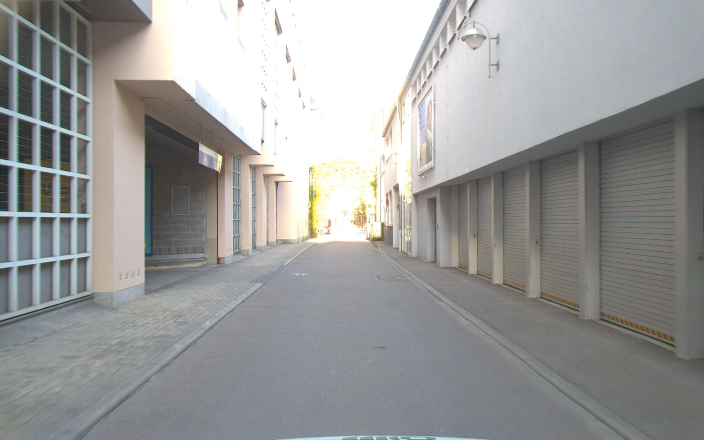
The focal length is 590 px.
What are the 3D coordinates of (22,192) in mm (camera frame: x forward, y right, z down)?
(7633, -4328, -295)

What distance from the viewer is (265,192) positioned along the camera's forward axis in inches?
1166

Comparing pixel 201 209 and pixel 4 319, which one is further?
pixel 201 209

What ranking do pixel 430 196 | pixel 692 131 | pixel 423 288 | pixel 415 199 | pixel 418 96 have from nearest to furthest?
1. pixel 692 131
2. pixel 423 288
3. pixel 430 196
4. pixel 418 96
5. pixel 415 199

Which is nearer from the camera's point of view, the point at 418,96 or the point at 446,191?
the point at 446,191

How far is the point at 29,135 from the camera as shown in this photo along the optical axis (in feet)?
25.4

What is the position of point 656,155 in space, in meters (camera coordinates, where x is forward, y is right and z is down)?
(7.58, 3.82, -0.74)

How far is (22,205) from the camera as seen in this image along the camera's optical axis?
302 inches

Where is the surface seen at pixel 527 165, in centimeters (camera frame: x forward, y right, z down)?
(1274, 365, -105)

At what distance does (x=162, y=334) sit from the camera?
7.72m

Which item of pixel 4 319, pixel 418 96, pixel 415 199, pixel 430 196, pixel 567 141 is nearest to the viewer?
pixel 4 319

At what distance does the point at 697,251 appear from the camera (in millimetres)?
6415

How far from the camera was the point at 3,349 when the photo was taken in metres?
6.55

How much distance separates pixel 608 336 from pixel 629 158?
2.43 meters

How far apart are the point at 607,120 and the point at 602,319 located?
120 inches

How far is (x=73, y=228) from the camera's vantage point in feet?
29.8

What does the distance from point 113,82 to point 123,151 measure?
112 cm

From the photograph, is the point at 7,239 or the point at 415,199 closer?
the point at 7,239

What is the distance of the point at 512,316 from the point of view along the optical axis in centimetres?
958

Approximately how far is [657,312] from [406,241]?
2038 cm

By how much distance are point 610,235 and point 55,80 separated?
8.48 m

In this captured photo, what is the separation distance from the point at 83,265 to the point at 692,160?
8742 millimetres

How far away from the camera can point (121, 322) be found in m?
8.53
